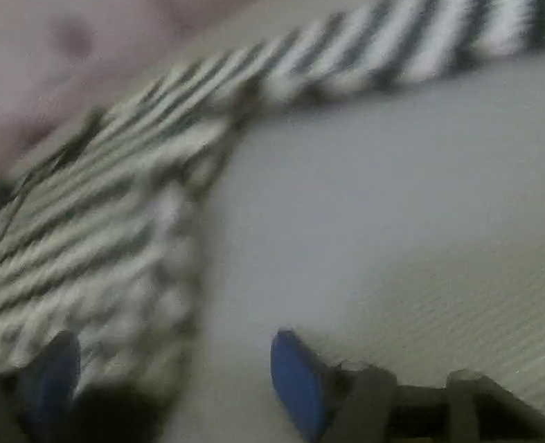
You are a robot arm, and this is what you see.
Looking at the point at (510,77) and the point at (245,421), what sits nearer the lens is the point at (245,421).
The camera sees the point at (153,431) at a depth of 0.162 meters.
Of the point at (486,323) and the point at (352,430), the one in front from the camera's view is the point at (352,430).
From where the picture was taken, the point at (96,143) is about 0.473 meters away.
The photo places the point at (439,403) at a depth of 0.083 meters.
The point at (96,143) and the point at (245,421) sit about 0.387 meters from each other.
The point at (352,430) lies at a distance from the point at (439,403) of about 0.019 meters.
